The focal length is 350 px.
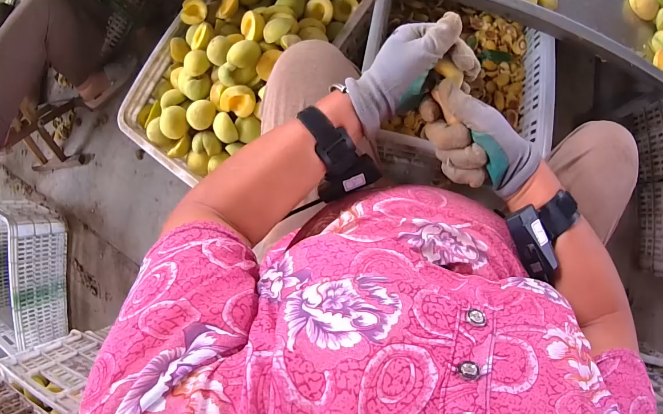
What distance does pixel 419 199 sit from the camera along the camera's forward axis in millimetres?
342

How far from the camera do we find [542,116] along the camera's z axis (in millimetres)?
557

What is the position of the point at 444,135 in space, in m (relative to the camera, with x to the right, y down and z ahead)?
(0.114, -0.072, 0.336)

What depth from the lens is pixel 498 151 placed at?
1.038 feet

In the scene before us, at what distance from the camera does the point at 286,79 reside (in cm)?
44.1

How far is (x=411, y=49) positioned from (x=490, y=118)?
0.10 metres

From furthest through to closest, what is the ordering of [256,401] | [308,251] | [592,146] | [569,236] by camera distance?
[592,146] > [569,236] > [308,251] > [256,401]

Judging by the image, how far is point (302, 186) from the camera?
34.4cm

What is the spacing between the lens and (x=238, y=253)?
276mm

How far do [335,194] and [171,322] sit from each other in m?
0.24

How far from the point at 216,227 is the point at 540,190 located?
31.5 cm

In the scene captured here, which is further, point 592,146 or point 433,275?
point 592,146

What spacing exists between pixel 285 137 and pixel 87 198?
1.02 meters

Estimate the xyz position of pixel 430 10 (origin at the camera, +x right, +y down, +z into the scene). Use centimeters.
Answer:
(23.2, -45.2, 69.6)

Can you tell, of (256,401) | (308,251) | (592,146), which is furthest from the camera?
(592,146)

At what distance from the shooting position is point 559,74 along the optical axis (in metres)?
0.94

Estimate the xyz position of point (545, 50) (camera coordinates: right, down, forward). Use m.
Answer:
(0.423, -0.301, 0.545)

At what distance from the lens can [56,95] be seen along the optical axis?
1.04m

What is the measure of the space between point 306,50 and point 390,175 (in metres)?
0.47

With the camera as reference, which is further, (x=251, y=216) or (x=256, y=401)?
(x=251, y=216)

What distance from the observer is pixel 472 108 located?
313 mm

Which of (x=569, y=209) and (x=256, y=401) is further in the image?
(x=569, y=209)

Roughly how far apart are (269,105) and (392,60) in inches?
8.26
